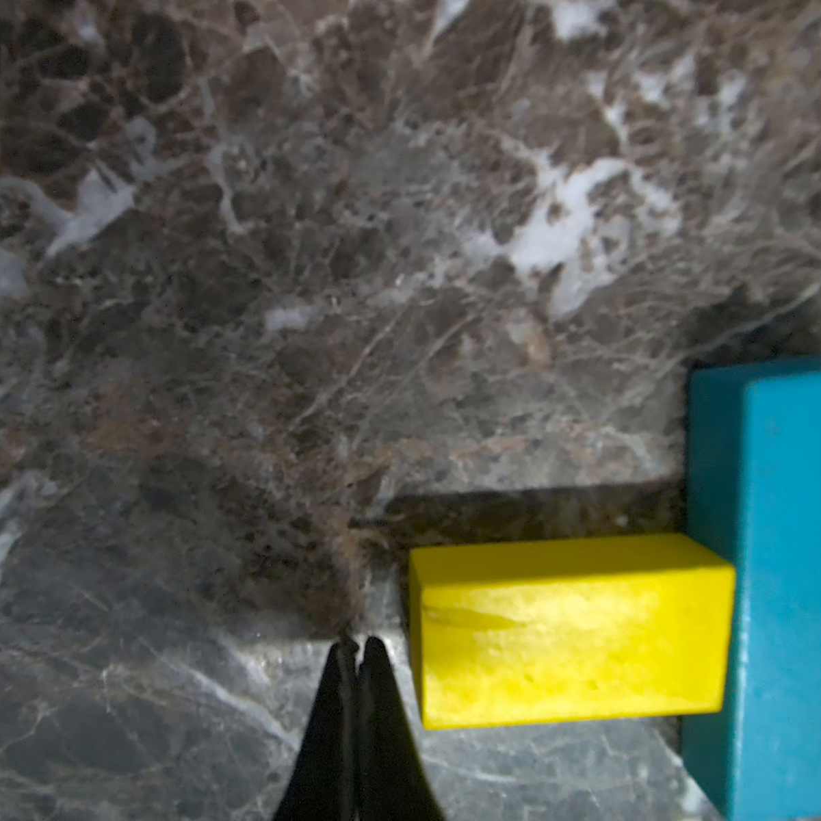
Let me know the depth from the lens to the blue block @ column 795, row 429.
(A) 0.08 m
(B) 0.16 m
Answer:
(A) 0.08 m
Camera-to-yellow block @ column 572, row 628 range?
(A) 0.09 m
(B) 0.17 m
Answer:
(A) 0.09 m
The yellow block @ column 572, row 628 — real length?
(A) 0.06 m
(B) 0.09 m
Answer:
(A) 0.06 m
